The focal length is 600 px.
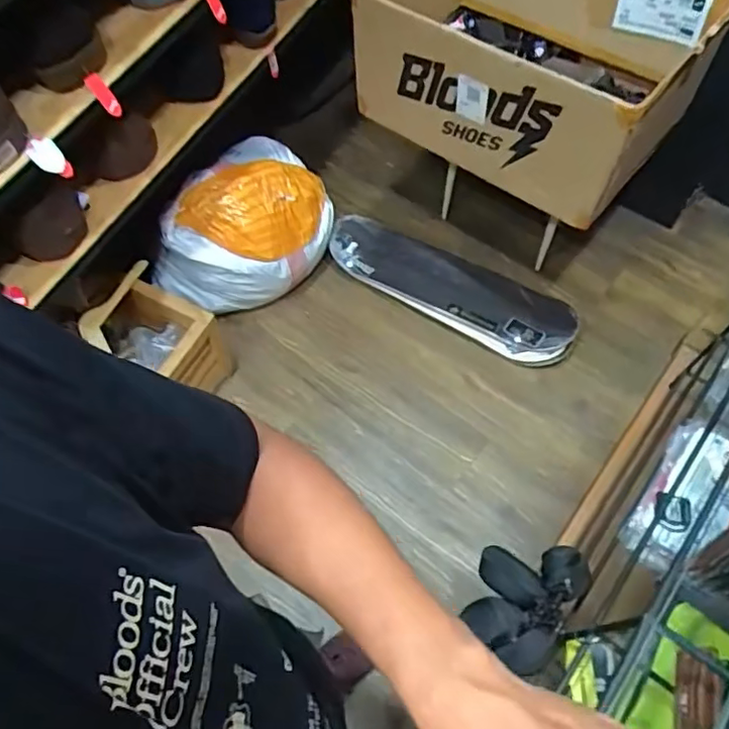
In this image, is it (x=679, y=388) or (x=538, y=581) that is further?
(x=679, y=388)

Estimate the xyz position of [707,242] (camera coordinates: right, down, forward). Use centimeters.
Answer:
(105.1, -37.3, 182.9)

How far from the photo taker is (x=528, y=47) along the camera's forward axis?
1549 mm

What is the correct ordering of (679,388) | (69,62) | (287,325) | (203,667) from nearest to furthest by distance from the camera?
(203,667) → (69,62) → (679,388) → (287,325)

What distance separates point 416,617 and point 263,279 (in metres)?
1.45

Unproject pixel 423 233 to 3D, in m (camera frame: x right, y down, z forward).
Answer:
(0.199, -0.441, 2.012)

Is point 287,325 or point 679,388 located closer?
point 679,388

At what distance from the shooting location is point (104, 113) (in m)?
1.19

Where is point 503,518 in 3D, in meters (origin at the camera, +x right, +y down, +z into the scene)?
(0.343, 0.380, 1.472)

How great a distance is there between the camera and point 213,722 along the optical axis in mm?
322

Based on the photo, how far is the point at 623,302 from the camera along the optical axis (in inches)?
70.08

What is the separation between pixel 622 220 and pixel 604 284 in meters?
0.25

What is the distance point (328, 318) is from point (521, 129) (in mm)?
810

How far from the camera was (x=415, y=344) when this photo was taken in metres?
1.75

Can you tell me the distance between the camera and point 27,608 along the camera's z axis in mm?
242

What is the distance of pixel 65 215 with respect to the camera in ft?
3.91

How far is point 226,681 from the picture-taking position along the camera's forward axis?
0.35 metres

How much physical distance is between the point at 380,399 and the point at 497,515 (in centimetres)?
44.6

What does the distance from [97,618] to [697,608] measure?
879 millimetres

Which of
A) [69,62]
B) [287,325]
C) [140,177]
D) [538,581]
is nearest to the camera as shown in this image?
[538,581]

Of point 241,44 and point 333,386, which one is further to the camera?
point 333,386

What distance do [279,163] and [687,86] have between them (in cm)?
104.3

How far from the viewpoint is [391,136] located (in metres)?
1.84
